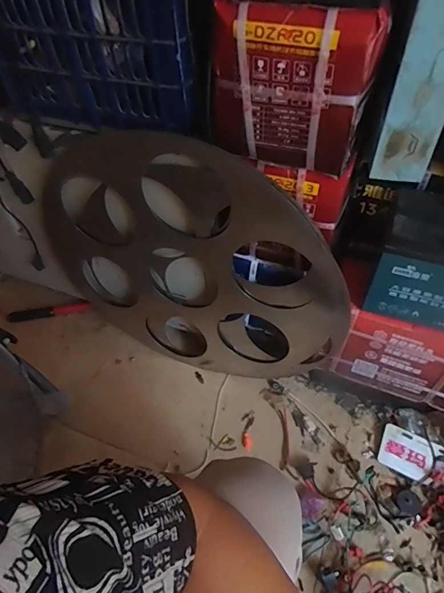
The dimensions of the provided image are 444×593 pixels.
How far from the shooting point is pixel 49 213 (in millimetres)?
835

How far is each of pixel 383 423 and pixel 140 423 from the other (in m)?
0.534

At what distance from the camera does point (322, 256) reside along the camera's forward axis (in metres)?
0.654

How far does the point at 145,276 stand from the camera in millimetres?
943

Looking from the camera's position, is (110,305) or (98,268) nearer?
(98,268)

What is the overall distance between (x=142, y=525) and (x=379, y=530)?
67.6 centimetres

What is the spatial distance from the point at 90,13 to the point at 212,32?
0.159 metres

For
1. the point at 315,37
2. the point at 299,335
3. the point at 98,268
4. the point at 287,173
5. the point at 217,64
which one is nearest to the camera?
the point at 315,37

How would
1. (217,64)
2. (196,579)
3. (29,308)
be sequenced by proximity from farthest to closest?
(29,308)
(217,64)
(196,579)

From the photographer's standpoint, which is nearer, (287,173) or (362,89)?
(362,89)

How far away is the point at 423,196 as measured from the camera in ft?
2.062

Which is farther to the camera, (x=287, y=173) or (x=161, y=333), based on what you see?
(x=161, y=333)

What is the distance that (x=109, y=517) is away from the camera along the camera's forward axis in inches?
10.26

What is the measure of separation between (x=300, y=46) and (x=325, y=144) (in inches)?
4.86

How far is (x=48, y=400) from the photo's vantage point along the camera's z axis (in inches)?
32.18

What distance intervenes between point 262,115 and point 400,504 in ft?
2.477

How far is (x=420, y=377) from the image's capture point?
0.756m

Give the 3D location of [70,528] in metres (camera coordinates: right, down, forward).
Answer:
(-0.083, 0.127, 0.227)

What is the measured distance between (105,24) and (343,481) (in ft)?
2.875

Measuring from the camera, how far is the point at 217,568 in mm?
316

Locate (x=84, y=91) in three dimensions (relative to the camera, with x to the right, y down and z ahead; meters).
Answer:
(-0.201, -0.300, 0.606)

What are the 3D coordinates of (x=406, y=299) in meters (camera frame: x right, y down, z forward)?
(0.286, 0.004, 0.645)

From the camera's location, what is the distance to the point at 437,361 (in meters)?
0.709
